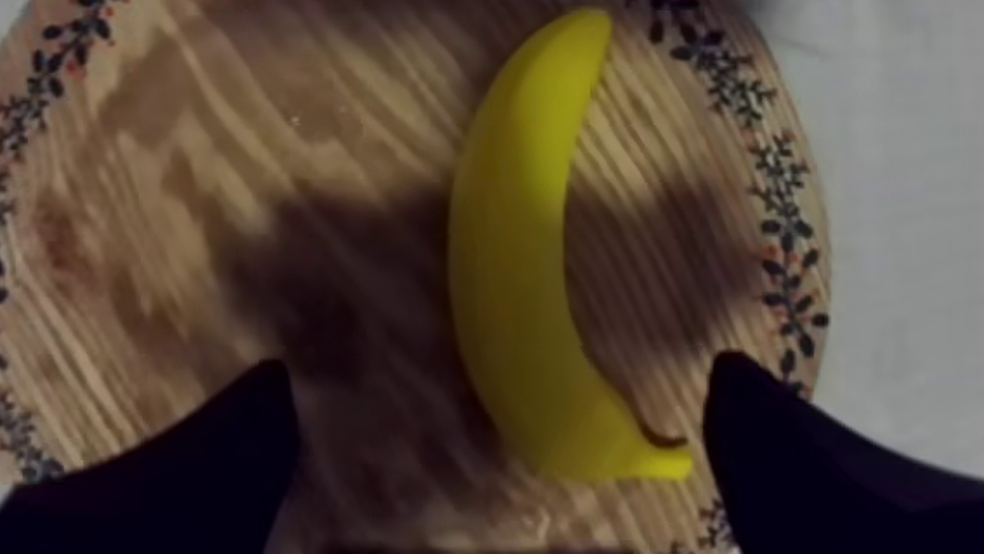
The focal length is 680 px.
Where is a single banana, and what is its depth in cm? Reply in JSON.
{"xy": [524, 283], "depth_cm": 17.3}
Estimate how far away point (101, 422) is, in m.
0.186
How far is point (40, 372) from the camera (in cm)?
17.8
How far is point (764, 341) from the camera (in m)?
0.210
